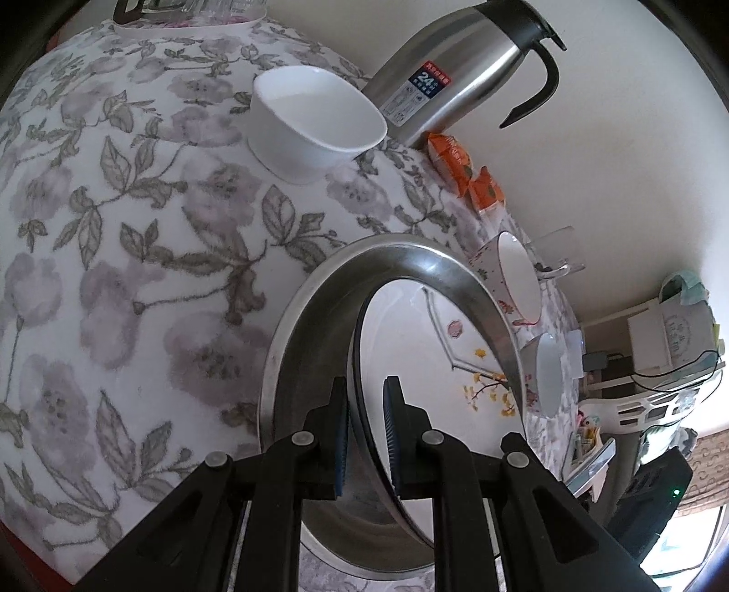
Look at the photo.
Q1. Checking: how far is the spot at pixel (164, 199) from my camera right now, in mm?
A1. 149 mm

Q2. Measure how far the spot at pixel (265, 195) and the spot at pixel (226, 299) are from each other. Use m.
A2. 0.090 m

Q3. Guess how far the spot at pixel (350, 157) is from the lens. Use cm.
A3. 18.8 cm

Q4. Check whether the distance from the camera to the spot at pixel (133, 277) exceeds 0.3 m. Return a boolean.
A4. False

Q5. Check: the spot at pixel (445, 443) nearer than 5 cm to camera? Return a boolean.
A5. False

